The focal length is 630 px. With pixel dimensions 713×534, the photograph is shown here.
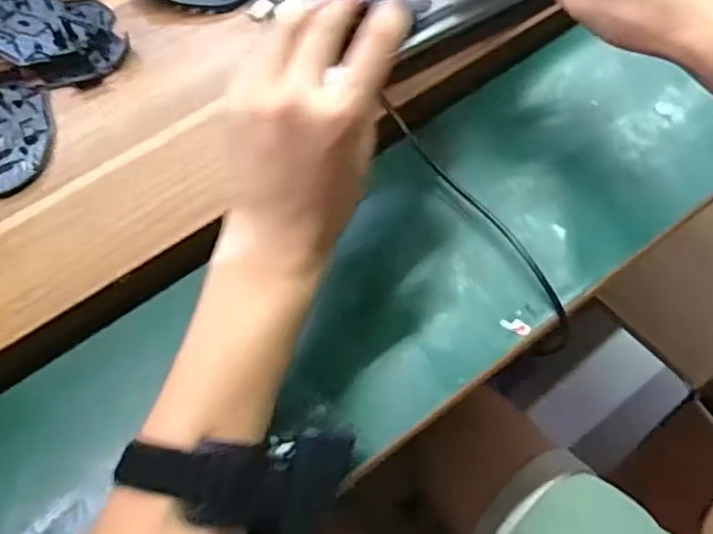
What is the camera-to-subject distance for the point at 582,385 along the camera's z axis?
1089 millimetres

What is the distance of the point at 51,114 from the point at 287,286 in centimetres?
29.2

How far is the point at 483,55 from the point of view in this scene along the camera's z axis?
449 mm

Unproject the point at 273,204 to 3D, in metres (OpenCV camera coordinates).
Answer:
(-0.039, -0.034, 0.325)

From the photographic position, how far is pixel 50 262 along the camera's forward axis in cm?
44.4

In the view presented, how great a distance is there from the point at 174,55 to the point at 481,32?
24.8cm

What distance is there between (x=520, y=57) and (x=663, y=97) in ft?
0.37

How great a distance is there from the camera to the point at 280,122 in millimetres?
303

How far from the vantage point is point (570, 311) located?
15.27 inches

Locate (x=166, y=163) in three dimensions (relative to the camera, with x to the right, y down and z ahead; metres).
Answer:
(-0.130, -0.077, 0.467)

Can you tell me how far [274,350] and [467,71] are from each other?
0.26 m

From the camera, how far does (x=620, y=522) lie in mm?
477

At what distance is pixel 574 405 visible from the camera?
3.567ft

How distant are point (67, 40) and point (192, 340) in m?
0.33

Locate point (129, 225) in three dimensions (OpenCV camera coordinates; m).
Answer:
(-0.148, -0.032, 0.452)

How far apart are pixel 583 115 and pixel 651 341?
37.1cm

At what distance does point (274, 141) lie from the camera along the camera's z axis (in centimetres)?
31.3

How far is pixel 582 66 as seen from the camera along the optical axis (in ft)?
1.50
